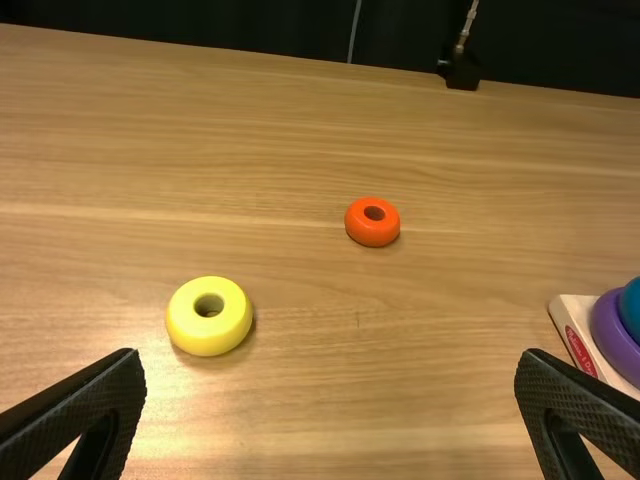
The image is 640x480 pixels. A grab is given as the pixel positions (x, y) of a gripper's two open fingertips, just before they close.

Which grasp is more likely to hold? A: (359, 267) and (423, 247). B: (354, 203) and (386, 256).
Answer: B

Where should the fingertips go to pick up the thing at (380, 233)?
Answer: [[330, 217], [410, 240]]

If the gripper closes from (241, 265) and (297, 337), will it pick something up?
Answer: No

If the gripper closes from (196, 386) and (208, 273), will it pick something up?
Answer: Yes

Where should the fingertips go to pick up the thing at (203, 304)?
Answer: [[147, 333], [268, 314]]

